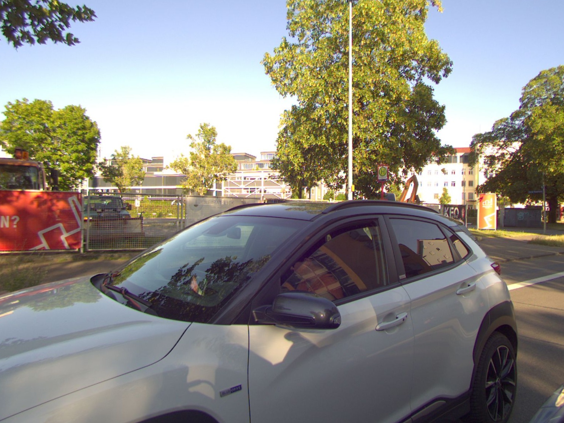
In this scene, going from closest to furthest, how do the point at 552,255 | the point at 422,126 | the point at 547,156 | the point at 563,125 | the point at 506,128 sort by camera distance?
1. the point at 552,255
2. the point at 422,126
3. the point at 563,125
4. the point at 547,156
5. the point at 506,128

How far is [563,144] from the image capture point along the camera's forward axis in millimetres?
20615

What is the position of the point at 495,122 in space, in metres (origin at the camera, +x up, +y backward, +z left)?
(8.92, -40.27, -22.31)

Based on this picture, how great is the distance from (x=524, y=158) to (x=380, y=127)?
29233mm

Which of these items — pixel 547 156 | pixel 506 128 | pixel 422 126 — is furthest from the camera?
pixel 506 128

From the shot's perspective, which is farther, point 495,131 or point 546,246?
point 495,131

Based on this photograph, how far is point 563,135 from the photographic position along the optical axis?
2055 cm

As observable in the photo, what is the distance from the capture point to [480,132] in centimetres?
4027

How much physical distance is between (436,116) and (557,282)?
28.7ft

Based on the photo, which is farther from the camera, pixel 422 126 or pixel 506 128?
pixel 506 128

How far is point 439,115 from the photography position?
15.6 m

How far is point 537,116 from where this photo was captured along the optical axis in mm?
21942

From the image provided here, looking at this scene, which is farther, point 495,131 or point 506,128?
point 495,131

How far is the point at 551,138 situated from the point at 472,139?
63.0 feet

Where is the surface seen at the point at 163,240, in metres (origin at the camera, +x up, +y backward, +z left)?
(-0.20, -2.70, 0.87)

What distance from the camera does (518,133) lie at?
3733cm

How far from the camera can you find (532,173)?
3506 cm

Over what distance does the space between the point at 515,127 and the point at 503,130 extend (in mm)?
2118

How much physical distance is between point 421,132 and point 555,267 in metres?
7.87

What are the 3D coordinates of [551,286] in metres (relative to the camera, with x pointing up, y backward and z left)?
(-1.51, -8.18, -5.64)

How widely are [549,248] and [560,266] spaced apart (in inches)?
227

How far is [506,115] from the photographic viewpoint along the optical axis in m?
40.0

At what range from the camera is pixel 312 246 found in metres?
3.73
